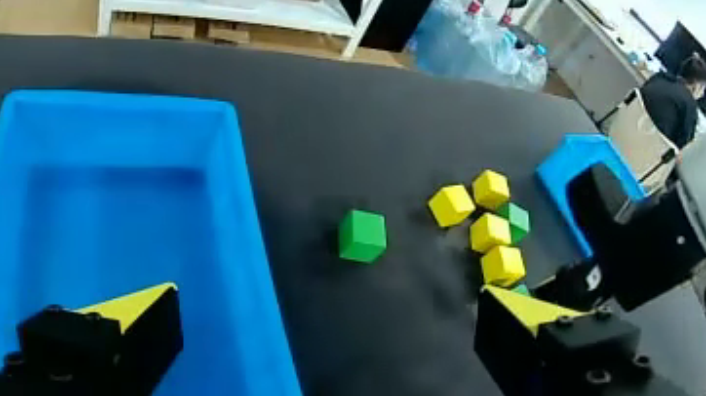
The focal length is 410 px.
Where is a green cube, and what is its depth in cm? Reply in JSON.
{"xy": [361, 235], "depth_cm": 31.6}
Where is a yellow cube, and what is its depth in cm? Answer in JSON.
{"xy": [449, 205], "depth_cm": 38.7}
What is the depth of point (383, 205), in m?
0.383
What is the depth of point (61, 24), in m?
1.313
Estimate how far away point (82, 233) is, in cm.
24.8
